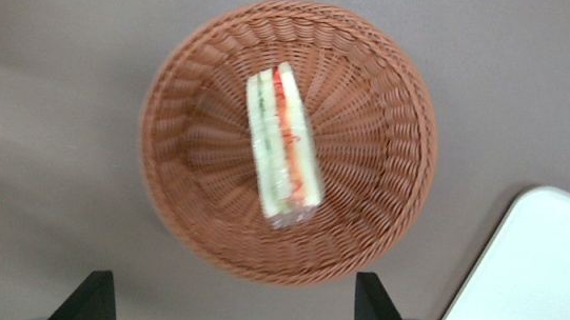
A gripper closing on the sandwich at x=285, y=146 needs an opening of about 5.4 cm.
The round reddish-brown basket at x=392, y=204 lies at roughly 42.5 cm from the camera.
Of the sandwich at x=285, y=146 and the cream-white tray at x=539, y=279, the more distant from the viewpoint is the cream-white tray.
